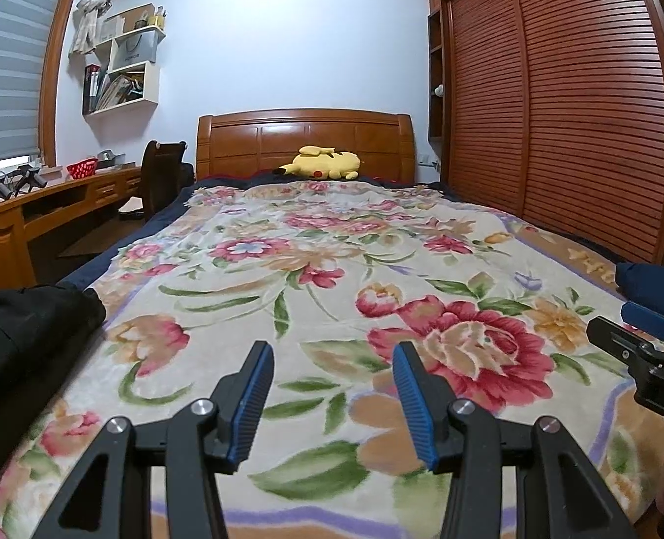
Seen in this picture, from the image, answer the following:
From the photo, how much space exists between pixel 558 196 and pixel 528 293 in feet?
2.157

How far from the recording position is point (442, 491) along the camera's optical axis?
176mm

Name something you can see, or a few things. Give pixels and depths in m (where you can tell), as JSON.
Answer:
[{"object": "bed", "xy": [151, 227], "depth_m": 0.985}, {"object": "floral blanket", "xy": [318, 289], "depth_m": 0.553}, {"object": "yellow plush toy", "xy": [326, 163], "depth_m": 1.701}, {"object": "black garment", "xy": [9, 353]}, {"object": "headboard", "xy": [304, 139], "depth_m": 1.849}]

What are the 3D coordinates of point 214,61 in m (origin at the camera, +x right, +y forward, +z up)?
(-0.823, 1.626, 1.451)

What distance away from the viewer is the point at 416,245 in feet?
2.574

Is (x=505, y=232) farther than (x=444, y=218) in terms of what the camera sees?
No

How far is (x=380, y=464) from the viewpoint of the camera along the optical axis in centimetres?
21.2

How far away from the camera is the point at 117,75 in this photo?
135.4 centimetres

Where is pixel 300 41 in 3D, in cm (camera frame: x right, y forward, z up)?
(-22.4, 166.7, 159.6)

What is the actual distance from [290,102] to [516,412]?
209.7cm

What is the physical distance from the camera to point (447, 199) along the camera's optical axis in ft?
4.747

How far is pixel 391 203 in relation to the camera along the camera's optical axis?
136.1 centimetres

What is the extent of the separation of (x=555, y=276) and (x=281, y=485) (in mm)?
687

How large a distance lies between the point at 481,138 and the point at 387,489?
1.610 meters

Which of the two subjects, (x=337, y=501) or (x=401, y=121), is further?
(x=401, y=121)

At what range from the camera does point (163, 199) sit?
1.291 metres

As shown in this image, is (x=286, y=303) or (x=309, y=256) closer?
(x=286, y=303)

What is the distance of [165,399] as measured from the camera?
0.915ft
